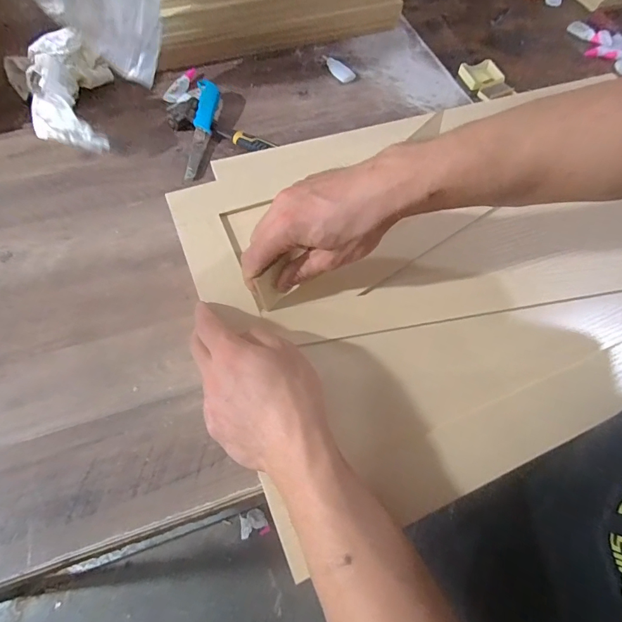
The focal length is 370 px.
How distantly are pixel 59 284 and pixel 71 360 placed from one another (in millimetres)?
127

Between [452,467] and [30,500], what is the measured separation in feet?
1.47

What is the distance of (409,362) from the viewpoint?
1.109 ft

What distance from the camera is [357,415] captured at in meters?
0.32

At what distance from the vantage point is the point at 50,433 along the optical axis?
0.45 meters

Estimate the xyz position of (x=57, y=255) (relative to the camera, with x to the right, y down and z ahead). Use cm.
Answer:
(-38.5, -8.4, 56.9)

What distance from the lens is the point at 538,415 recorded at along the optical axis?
1.033 ft

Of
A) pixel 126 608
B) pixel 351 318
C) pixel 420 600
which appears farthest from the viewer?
pixel 126 608

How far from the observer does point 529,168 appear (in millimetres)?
255

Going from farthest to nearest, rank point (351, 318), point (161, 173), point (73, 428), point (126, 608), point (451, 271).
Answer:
point (126, 608) → point (161, 173) → point (73, 428) → point (451, 271) → point (351, 318)

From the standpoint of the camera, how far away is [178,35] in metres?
0.74

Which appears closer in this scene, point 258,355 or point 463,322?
point 258,355

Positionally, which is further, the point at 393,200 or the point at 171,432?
the point at 171,432

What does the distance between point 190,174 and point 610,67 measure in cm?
97.4

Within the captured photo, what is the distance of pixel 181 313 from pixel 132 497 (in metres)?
0.23

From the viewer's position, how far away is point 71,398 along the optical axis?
47.0cm

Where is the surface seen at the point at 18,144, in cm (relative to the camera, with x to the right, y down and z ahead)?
(-52.5, -29.9, 67.1)

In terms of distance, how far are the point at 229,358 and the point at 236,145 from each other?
0.53m

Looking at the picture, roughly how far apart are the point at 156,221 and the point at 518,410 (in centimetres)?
55.4

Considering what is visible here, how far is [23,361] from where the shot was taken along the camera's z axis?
48.7cm

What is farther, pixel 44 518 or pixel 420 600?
pixel 44 518

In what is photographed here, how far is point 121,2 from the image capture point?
59.1cm

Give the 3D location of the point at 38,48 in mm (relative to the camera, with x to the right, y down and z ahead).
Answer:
(-478, -460, 656)
